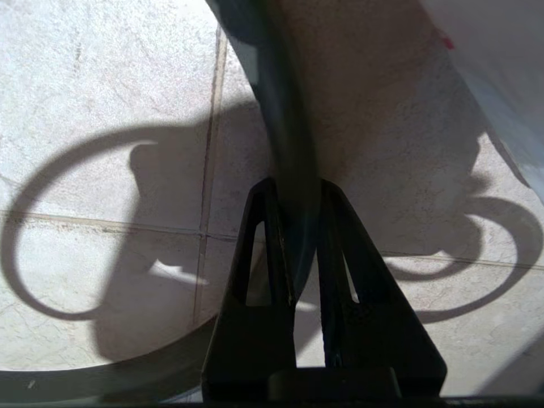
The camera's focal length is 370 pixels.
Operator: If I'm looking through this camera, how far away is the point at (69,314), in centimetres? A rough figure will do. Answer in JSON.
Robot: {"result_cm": 16}
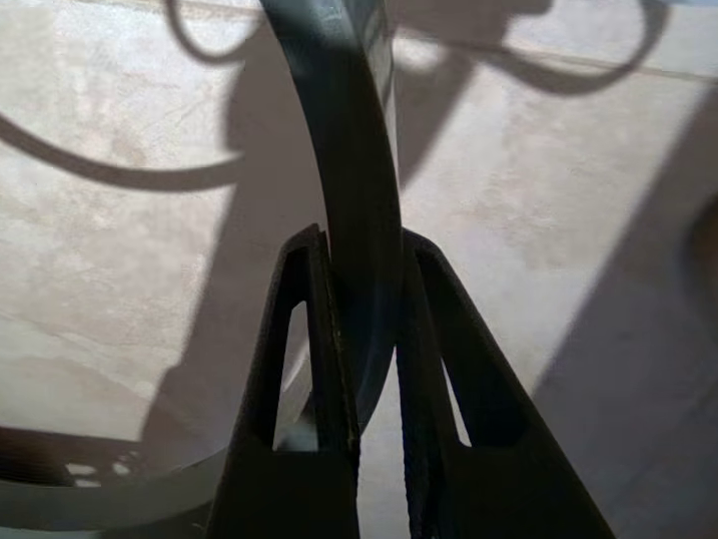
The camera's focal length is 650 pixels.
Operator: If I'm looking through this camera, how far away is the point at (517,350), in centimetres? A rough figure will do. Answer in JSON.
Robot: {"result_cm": 47}
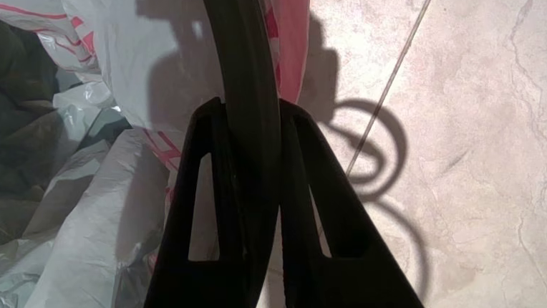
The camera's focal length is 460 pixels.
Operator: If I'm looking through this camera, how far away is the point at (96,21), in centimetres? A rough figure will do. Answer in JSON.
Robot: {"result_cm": 12}
